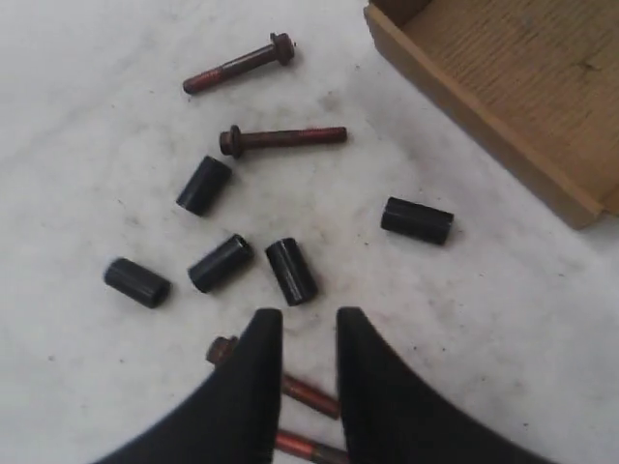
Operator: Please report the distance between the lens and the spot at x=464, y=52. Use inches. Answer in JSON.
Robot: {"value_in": 10.6}
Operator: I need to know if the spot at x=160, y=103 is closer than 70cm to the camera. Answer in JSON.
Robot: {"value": true}
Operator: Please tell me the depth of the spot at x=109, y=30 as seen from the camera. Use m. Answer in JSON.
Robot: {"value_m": 0.333}
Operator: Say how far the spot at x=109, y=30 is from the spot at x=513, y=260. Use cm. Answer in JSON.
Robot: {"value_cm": 30.1}
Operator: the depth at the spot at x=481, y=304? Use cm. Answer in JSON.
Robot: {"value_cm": 23.7}
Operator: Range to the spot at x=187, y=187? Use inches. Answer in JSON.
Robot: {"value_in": 10.8}
